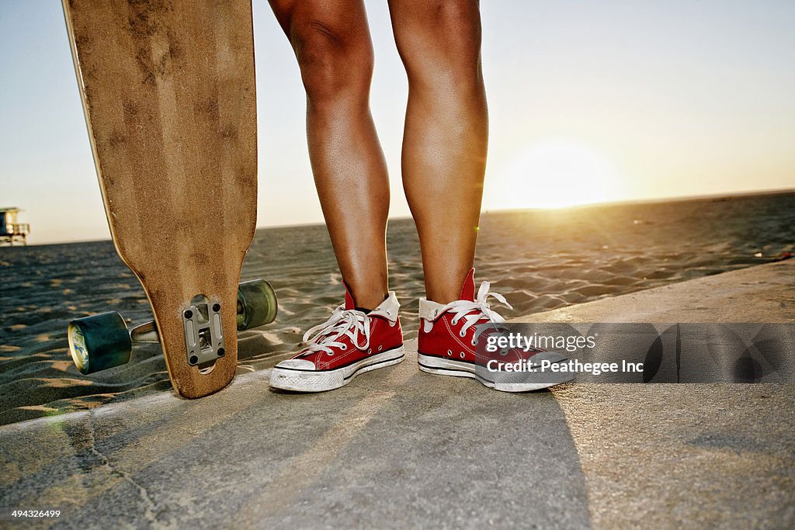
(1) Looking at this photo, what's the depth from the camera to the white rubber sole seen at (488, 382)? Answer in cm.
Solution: roughly 66.7 centimeters
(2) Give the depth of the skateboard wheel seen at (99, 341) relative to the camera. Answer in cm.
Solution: roughly 69.6 centimeters
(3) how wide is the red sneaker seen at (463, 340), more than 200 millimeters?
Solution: no
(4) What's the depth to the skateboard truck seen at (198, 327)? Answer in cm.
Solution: roughly 71.3 centimeters
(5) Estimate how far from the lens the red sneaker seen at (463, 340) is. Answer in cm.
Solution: roughly 71.4 centimeters
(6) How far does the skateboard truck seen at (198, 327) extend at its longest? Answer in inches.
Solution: roughly 9.9 inches
